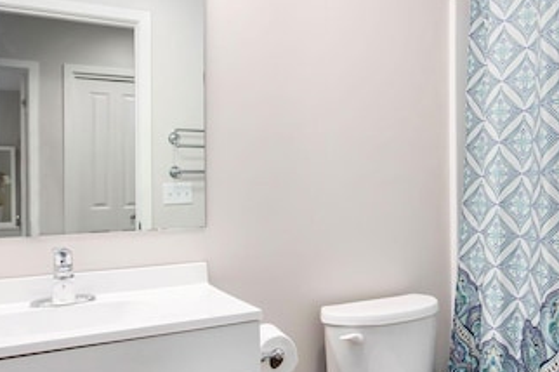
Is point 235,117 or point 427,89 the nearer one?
point 235,117

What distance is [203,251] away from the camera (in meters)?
1.70

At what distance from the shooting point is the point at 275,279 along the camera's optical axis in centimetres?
180

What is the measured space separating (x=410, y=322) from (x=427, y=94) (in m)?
0.89

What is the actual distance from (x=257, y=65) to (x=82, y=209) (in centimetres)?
69

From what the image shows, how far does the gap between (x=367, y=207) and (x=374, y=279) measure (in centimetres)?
27

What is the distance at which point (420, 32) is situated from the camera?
206 centimetres

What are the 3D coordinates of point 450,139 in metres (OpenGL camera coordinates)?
(0.69, 0.18, -2.10)

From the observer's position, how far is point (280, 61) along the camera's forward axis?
1.82m

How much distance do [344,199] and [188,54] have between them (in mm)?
704

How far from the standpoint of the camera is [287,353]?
4.62 feet

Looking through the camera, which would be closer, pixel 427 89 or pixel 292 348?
pixel 292 348

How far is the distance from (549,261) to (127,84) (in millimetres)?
1402

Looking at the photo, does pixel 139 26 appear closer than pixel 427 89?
Yes

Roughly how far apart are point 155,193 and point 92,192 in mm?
166

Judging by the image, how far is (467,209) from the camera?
197 cm

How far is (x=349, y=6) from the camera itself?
193cm

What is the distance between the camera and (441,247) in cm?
210

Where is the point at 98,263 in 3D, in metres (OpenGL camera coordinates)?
(-0.50, -0.22, -1.59)

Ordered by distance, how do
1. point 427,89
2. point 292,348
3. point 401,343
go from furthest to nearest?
1. point 427,89
2. point 401,343
3. point 292,348

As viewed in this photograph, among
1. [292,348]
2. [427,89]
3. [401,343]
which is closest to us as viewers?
[292,348]

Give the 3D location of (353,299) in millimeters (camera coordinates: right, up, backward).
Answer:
(270, -410, -1913)

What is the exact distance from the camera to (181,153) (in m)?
1.69
